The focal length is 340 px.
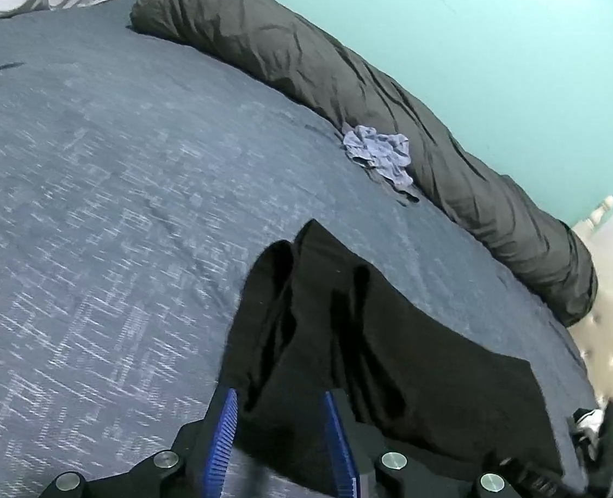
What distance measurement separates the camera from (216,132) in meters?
0.410

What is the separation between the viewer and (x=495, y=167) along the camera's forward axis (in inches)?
43.01

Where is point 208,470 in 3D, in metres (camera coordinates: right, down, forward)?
(-0.023, 0.053, 0.065)

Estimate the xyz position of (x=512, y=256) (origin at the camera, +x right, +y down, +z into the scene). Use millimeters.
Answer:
(651, -3, 918)

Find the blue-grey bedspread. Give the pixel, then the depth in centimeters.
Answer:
(32, 261), 14.8 centimeters

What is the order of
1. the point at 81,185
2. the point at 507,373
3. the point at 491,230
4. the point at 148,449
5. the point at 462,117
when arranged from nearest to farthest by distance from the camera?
the point at 148,449 → the point at 81,185 → the point at 507,373 → the point at 491,230 → the point at 462,117

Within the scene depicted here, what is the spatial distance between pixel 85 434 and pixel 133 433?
2.5cm

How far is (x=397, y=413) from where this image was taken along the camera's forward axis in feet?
0.651

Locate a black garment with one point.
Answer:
[386, 348]

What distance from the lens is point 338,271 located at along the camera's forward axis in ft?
0.820

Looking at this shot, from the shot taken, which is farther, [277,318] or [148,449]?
[277,318]

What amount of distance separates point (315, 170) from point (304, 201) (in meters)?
0.117

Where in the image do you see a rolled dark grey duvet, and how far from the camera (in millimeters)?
(359, 82), 770 millimeters

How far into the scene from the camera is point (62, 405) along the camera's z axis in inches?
4.40

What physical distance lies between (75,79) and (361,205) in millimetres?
459

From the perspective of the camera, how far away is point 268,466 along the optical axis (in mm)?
157

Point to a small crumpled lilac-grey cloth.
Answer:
(378,153)

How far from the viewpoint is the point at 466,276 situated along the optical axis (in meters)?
0.642

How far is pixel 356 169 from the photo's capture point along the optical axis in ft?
2.140

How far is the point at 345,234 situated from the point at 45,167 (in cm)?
32.8

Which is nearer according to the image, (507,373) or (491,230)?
(507,373)
